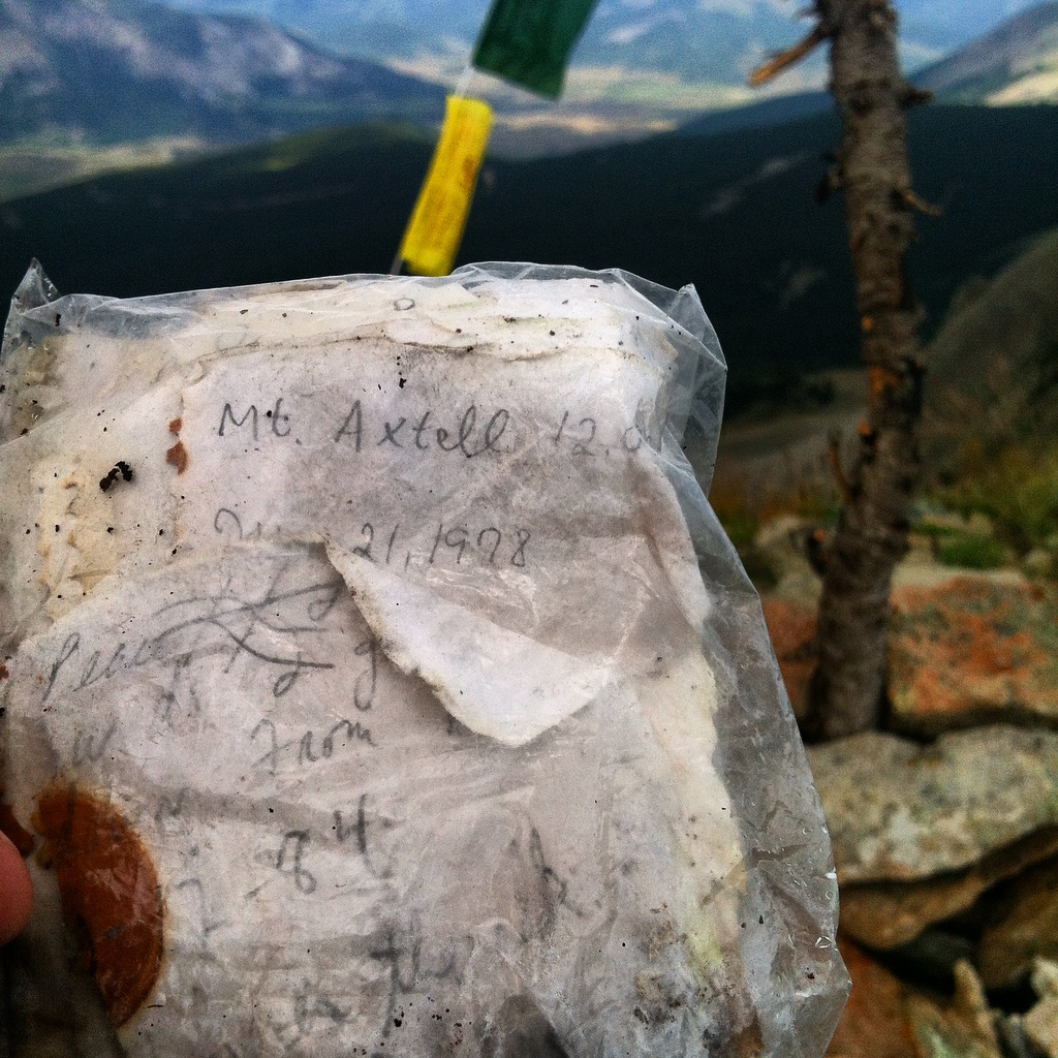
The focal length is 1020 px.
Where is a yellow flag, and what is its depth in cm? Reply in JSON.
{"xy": [446, 188], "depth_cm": 101.0}
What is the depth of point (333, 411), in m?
0.538
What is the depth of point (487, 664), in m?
0.513
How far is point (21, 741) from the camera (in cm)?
51.4
